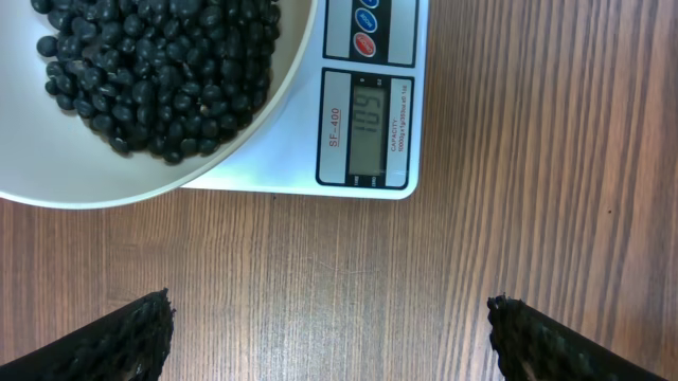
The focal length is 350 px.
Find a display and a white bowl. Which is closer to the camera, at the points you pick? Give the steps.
Display: at (366, 159), depth ≈ 20.3 cm
White bowl: at (65, 173), depth ≈ 14.5 cm
Comparison: 14.5 < 20.3
Answer: white bowl
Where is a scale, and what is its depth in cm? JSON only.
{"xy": [337, 149], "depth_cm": 20.0}
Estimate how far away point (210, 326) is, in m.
0.222
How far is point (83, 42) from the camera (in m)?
0.165
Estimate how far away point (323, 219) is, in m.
0.221
